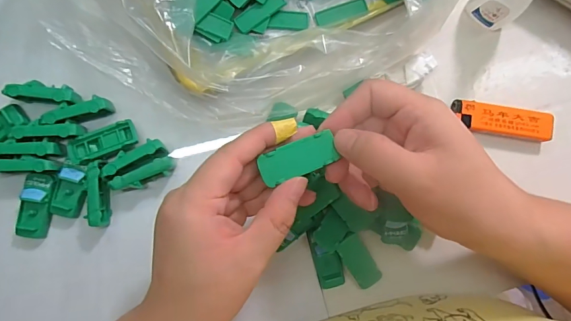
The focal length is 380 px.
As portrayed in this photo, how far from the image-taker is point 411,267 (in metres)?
0.30

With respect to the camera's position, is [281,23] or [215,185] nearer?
[215,185]

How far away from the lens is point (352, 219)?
0.28m

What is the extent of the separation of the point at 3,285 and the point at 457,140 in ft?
1.07

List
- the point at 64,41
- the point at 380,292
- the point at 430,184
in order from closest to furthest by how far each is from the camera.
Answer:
the point at 430,184, the point at 64,41, the point at 380,292

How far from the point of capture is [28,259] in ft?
0.94

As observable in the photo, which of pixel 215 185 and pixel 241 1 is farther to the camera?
pixel 241 1

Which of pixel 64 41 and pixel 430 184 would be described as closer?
pixel 430 184

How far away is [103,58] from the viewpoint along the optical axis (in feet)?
0.93

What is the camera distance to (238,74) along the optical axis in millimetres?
267

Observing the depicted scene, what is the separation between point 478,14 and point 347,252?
0.709 ft

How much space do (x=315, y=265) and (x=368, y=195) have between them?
0.302 feet

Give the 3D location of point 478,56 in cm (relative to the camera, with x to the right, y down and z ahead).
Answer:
(16.1, -8.7, 31.2)

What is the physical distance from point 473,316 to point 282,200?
0.509ft

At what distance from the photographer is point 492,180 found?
20.3 centimetres

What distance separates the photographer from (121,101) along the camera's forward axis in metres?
0.29

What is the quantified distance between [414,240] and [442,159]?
0.353 ft

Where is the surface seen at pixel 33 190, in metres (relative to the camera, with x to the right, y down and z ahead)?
(-0.177, 0.021, 0.279)

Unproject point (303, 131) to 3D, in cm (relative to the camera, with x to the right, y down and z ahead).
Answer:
(1.1, -1.8, 23.2)

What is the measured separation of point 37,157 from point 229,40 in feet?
0.51

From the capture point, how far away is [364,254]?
28.2cm

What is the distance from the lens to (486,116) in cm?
29.4

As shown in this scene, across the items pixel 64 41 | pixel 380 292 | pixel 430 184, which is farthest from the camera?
pixel 380 292
